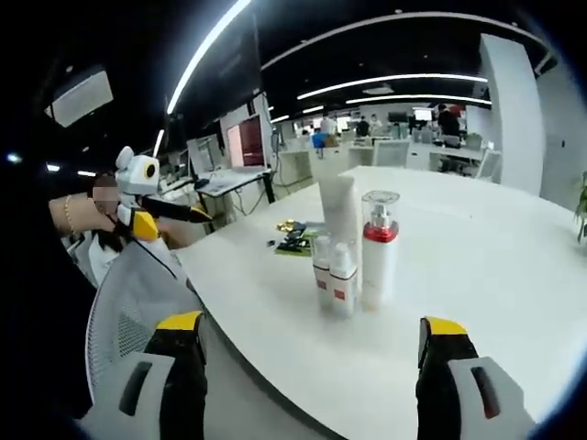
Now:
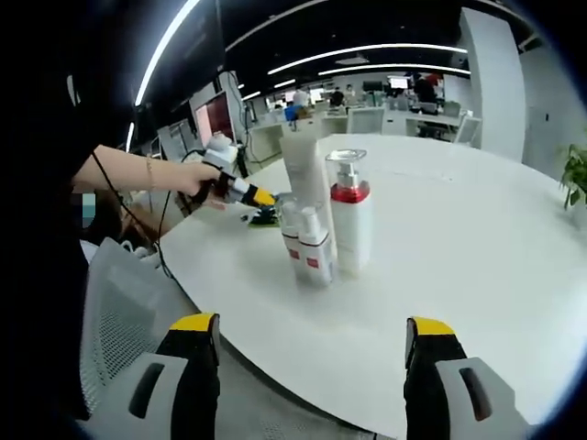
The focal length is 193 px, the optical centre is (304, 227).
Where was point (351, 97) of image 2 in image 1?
[377, 127]
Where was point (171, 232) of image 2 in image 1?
[194, 247]
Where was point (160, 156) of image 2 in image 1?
[187, 167]
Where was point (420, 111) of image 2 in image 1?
[443, 144]
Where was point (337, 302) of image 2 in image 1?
[357, 333]
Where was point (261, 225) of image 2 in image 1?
[288, 252]
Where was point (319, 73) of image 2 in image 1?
[347, 102]
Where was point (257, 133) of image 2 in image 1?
[285, 157]
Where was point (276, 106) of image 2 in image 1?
[303, 132]
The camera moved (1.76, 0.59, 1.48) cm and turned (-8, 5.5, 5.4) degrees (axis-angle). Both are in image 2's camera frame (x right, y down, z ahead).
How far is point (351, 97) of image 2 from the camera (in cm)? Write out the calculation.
Match in image 1: (377, 127)
Lens distortion: too large to triangulate
Depth by eye ≈ 421.5 cm
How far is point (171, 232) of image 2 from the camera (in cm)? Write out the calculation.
Match in image 1: (194, 247)
Lens distortion: too large to triangulate
Depth by eye ≈ 50.8 cm
